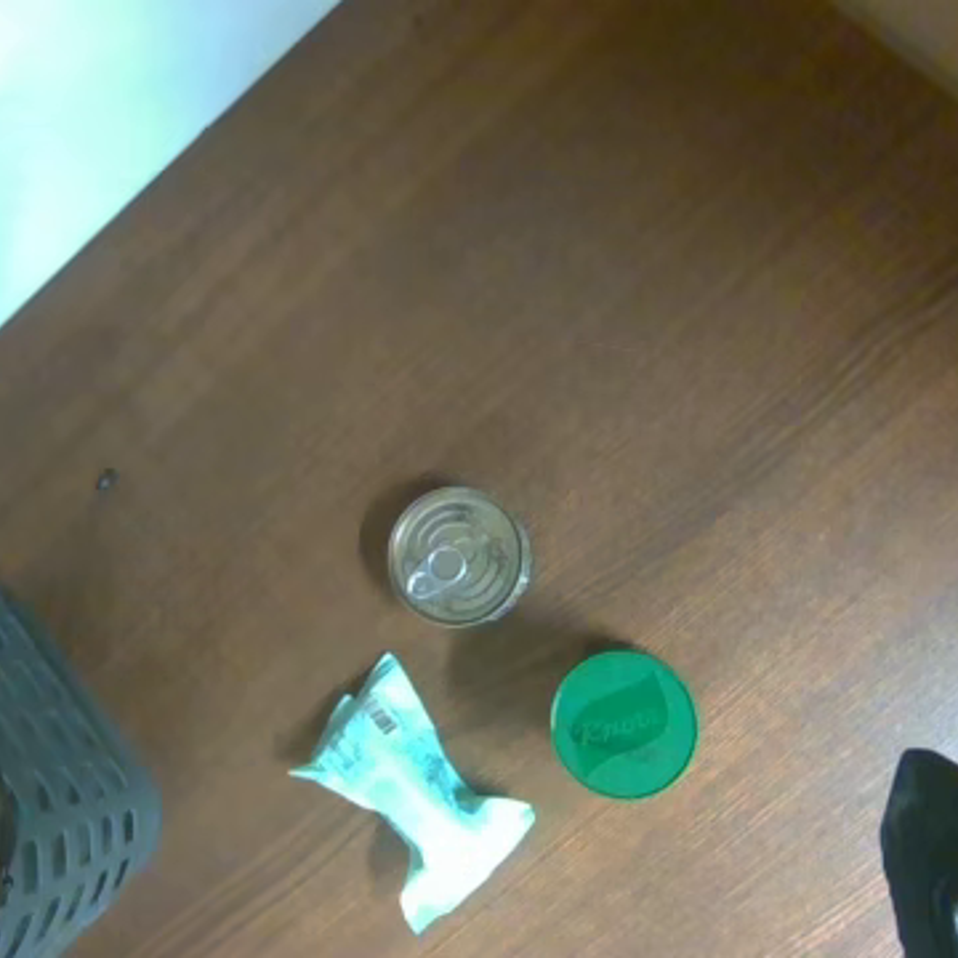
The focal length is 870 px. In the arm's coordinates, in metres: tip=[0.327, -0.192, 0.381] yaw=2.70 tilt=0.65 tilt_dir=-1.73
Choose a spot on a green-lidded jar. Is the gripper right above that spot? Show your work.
Green-lidded jar: pixel (624, 717)
Going straight down, the gripper lands at: (598, 681)
Offset right in the picture ≈ 0.012 m
Offset up in the picture ≈ -0.015 m
Picture right, in the arm's axes = (cos(yaw), sin(yaw)) = (cos(2.70), sin(2.70)) = (-0.904, 0.427)
Picture up, in the arm's axes = (-sin(yaw), cos(yaw)) = (-0.427, -0.904)
Move = offset right × picture right + offset up × picture up = 0.012 × (-0.904, 0.427) + (-0.015) × (-0.427, -0.904) = (-0.004, 0.019) m
New position = tip + move = (0.327, -0.192) + (-0.004, 0.019) = (0.323, -0.173) m
Distance to move = √((-0.004)² + 0.019²) = 0.019 m
Lined up (within 0.02 m)? 0.019 < 0.02, so yes
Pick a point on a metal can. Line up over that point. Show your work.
Metal can: pixel (456, 536)
Going straight down, the gripper lands at: (598, 681)
Offset right in the picture ≈ -0.077 m
Offset up in the picture ≈ 0.074 m
Picture right, in the arm's axes = (cos(yaw), sin(yaw)) = (cos(2.70), sin(2.70)) = (-0.904, 0.427)
Picture up, in the arm's axes = (-sin(yaw), cos(yaw)) = (-0.427, -0.904)
Move = offset right × picture right + offset up × picture up = -0.077 × (-0.904, 0.427) + 0.074 × (-0.427, -0.904) = (0.038, -0.100) m
New position = tip + move = (0.327, -0.192) + (0.038, -0.100) = (0.365, -0.292) m
Distance to move = √(0.038² + (-0.100)²) = 0.107 m
Lined up already (within 0.02 m)? 0.107 ≥ 0.02, so no
